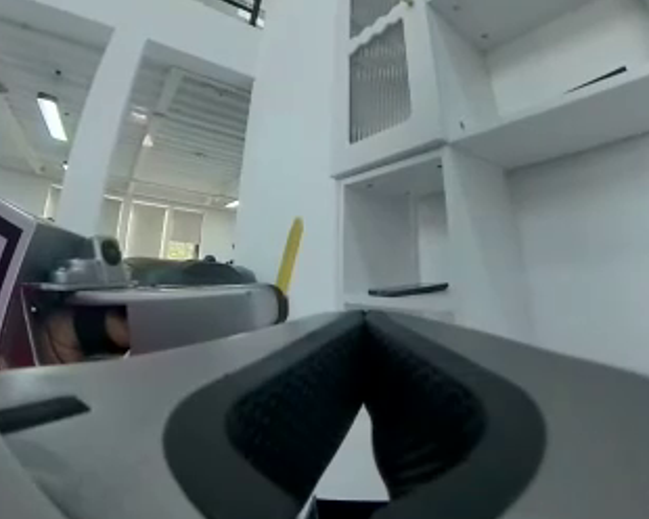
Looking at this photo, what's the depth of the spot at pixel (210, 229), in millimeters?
5945 millimeters

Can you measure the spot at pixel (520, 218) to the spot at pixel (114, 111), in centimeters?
181 centimeters

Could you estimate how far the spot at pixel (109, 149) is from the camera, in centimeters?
140 centimeters

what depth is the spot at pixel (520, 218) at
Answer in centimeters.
54 centimeters

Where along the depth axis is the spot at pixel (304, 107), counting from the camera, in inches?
48 inches

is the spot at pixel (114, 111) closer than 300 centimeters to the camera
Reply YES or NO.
YES

